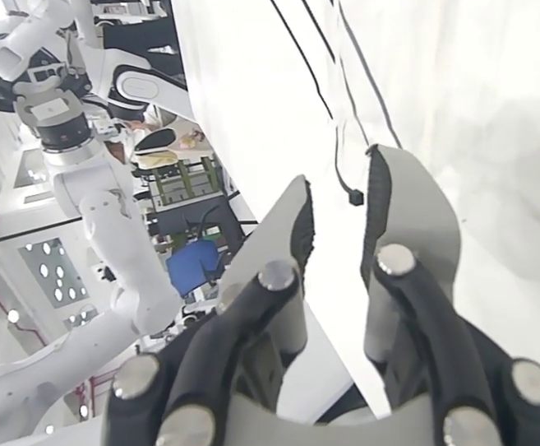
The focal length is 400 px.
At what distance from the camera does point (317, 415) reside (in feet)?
1.839

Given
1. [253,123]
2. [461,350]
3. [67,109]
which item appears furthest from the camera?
[67,109]

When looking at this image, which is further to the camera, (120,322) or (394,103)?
(120,322)

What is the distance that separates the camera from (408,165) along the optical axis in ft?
0.326

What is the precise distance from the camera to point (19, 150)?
627.8cm

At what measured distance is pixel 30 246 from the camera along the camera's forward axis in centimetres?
544.4

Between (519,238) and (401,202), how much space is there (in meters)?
0.060

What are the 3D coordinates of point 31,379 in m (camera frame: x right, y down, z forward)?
(-0.366, 0.245, 0.707)

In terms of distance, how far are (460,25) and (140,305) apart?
792 millimetres

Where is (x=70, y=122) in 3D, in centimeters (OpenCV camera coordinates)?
(-27.0, -14.7, 57.3)

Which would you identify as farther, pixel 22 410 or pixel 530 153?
pixel 22 410

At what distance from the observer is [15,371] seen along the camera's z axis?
2.323 feet

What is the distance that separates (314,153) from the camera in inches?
10.18

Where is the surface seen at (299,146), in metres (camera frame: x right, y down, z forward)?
(0.028, -0.060, 0.284)

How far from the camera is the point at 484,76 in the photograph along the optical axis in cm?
11.0

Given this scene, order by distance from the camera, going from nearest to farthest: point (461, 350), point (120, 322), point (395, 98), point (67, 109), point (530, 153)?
point (461, 350) → point (530, 153) → point (395, 98) → point (67, 109) → point (120, 322)

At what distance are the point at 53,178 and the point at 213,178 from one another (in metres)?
3.972

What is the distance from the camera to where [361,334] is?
0.267 m

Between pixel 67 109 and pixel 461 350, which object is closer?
pixel 461 350

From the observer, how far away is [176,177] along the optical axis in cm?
444.2

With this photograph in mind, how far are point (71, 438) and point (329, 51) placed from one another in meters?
0.579

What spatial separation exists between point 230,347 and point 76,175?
61.2cm

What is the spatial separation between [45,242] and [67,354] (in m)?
5.344
